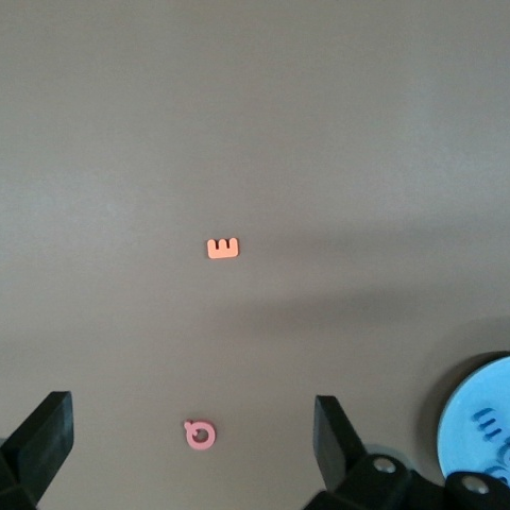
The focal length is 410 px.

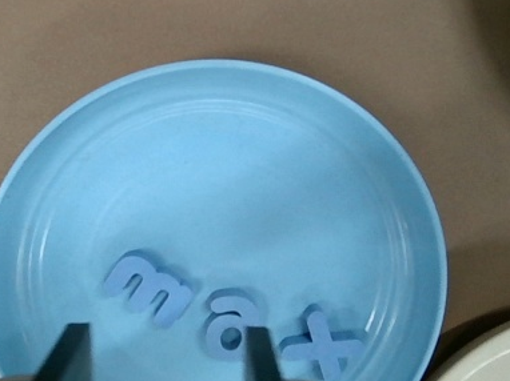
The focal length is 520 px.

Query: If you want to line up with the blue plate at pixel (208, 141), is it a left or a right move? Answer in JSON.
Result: {"result": "right"}
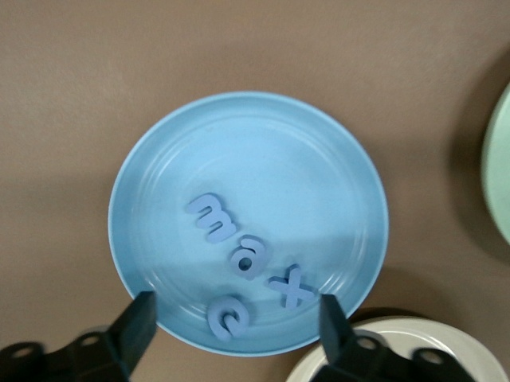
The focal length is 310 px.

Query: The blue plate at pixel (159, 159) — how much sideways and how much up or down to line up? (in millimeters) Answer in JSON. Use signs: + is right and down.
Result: {"right_mm": -59, "down_mm": -82}
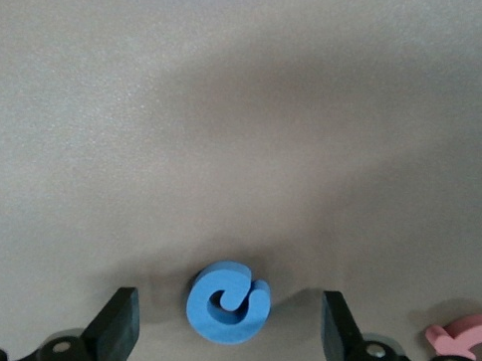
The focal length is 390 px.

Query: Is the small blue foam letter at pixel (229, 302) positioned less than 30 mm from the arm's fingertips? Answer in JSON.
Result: {"result": true}
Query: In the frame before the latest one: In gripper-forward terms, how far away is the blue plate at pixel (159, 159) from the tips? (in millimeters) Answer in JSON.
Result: {"result_mm": 61}
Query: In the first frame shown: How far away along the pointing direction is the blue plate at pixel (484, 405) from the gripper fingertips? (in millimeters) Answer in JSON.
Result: {"result_mm": 289}
